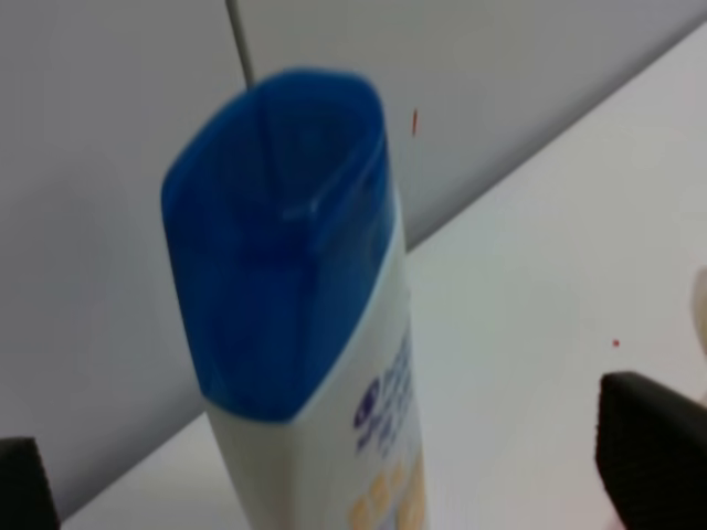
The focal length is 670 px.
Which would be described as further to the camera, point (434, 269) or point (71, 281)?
point (434, 269)

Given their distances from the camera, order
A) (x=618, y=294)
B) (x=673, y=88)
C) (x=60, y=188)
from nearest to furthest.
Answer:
(x=60, y=188) → (x=618, y=294) → (x=673, y=88)

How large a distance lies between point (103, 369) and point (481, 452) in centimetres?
14.9

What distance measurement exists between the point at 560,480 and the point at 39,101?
0.690ft

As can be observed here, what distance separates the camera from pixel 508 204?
1.142 ft

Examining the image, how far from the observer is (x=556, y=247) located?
1.049 feet

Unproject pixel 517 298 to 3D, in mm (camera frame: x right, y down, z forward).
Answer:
(73, 17, 300)

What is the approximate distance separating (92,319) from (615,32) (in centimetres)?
31.8

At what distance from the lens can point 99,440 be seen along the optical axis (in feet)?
0.904

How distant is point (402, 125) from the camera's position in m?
0.309

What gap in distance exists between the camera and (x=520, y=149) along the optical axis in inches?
14.90

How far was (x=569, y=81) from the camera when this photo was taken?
380mm

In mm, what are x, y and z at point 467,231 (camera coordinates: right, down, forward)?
(57, -15, 337)

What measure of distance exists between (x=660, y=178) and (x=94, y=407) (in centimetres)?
28.9

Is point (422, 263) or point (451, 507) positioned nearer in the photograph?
point (451, 507)

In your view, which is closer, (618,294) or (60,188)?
(60,188)

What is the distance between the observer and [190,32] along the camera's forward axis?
0.743 ft

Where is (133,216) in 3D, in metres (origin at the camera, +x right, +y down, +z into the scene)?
(-0.080, -0.016, 0.245)

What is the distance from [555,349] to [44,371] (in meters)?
0.198

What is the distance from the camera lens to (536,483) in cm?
23.5

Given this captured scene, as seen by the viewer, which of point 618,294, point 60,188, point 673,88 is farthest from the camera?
point 673,88

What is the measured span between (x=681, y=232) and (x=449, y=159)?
11.4 cm

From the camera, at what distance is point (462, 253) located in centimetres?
32.5
